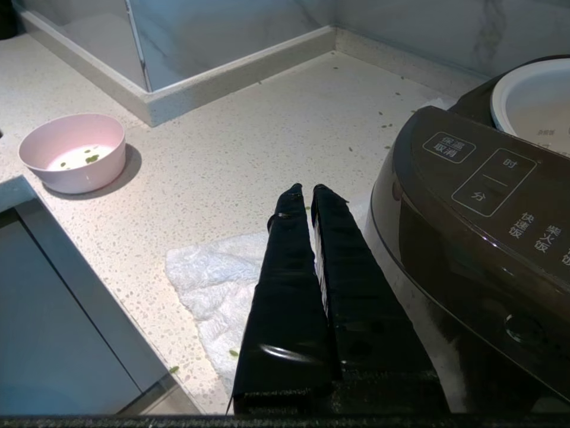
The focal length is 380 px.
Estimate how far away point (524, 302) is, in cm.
14.2
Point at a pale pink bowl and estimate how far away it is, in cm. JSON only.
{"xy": [59, 149], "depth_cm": 48.5}
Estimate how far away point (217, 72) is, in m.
0.58
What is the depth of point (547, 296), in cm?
13.6
